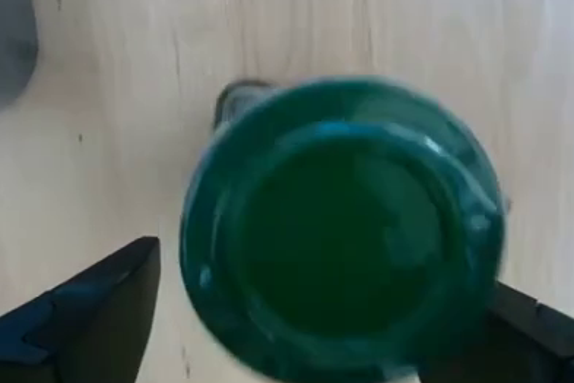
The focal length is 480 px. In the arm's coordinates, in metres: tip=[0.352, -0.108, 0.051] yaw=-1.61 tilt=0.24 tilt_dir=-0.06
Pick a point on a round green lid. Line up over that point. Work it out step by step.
Round green lid: at (341, 233)
Spot straight below the gripper: (275, 262)
Error right in the picture ≈ 0.005 m
Error up in the picture ≈ 0.016 m
Picture right, in the arm's axes = (cos(yaw), sin(yaw)) = (cos(-1.61), sin(-1.61)) = (-0.039, -0.999)
Picture up, in the arm's axes = (-sin(yaw), cos(yaw)) = (0.999, -0.039)
Move = error right · picture right + error up · picture up = 0.005 · (-0.039, -0.999) + 0.016 · (0.999, -0.039) = (0.016, -0.006) m
Goal = tip + move = (0.352, -0.108) + (0.016, -0.006) = (0.368, -0.114) m
Length of the move = √(0.016² + (-0.006)²) = 0.017 m
Already lined up (within 0.02 m)? 0.017 < 0.02, so yes
